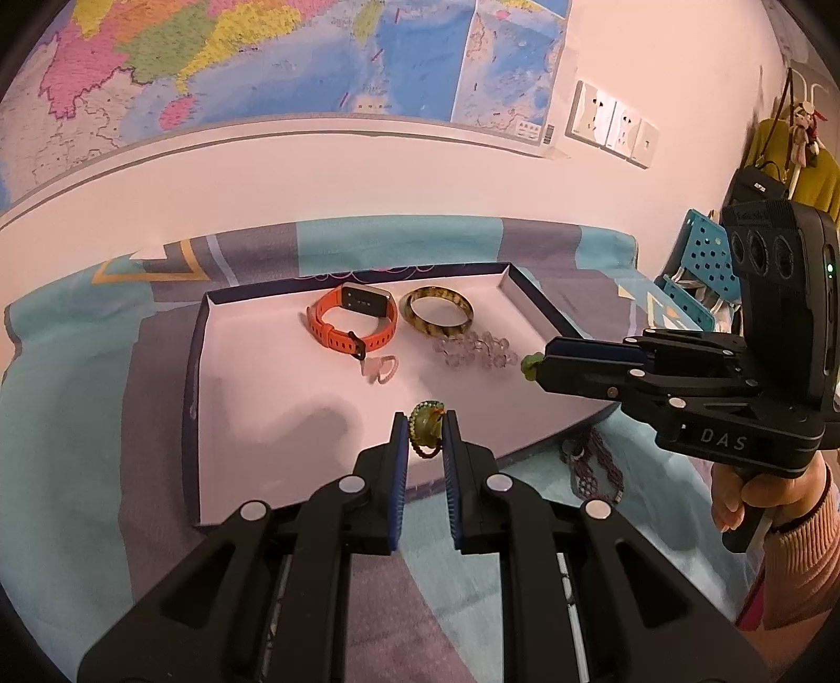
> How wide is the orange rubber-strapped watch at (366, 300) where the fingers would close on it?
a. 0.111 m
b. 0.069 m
b
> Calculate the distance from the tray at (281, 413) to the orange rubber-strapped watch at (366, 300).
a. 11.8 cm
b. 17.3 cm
a
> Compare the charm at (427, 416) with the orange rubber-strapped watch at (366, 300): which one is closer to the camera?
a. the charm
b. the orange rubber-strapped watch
a
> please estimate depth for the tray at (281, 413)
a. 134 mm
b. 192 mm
b
